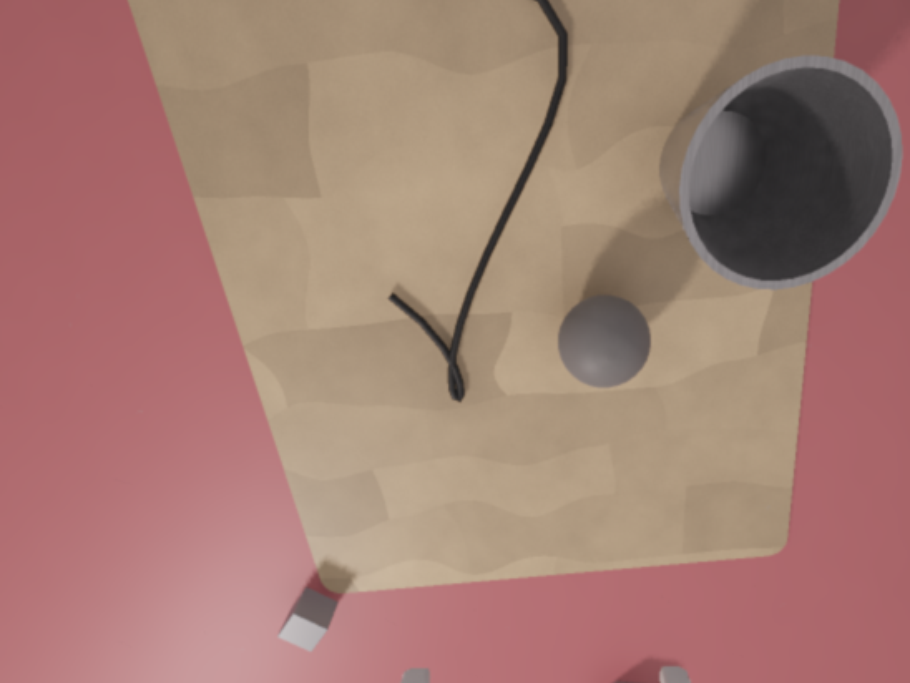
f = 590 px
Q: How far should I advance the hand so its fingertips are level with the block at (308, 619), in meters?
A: Roughly 0.169 m ahead of the tips.
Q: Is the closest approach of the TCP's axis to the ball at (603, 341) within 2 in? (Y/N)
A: Y
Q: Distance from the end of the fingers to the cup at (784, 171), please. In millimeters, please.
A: 219 mm in a straight line.
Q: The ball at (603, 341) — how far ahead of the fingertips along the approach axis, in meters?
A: 0.155 m or so.
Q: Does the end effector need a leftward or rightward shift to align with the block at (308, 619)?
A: I'm going with left.
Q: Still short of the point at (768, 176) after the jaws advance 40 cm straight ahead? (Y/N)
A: N
